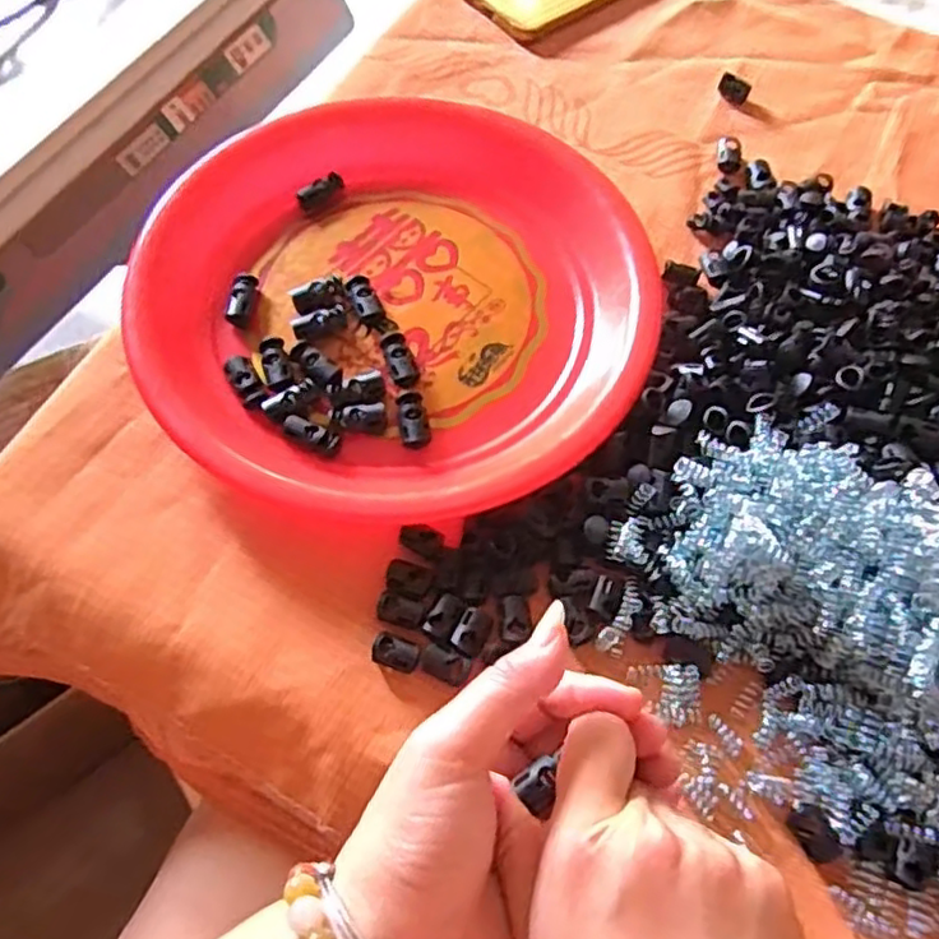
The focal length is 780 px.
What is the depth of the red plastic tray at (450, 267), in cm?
39.9
